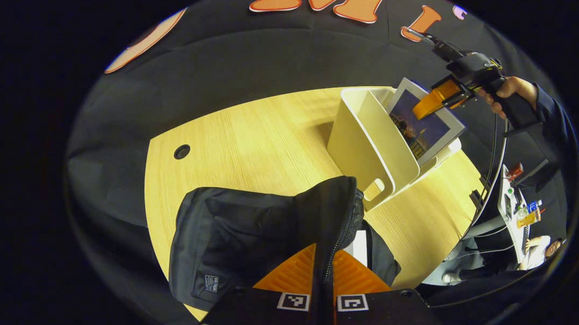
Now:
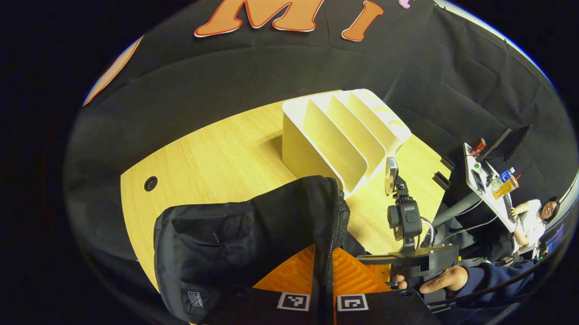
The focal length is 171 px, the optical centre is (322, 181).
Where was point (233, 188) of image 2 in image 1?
[271, 169]
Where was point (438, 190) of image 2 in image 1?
[471, 208]
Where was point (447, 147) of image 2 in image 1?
[485, 165]
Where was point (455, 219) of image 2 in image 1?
[473, 239]
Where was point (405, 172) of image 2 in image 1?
[446, 184]
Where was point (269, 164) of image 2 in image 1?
[312, 151]
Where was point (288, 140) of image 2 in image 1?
[339, 129]
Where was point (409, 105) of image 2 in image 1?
[456, 115]
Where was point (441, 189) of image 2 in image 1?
[474, 207]
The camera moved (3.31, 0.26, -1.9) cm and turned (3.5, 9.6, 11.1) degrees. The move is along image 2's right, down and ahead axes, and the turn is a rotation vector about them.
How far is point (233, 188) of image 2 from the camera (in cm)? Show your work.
Same point in image 1: (271, 169)
Lens distortion: too large to triangulate
Estimated depth: about 38.9 cm
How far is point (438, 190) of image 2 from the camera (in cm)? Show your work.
Same point in image 1: (471, 208)
Lens distortion: too large to triangulate
Estimated depth: about 54.4 cm
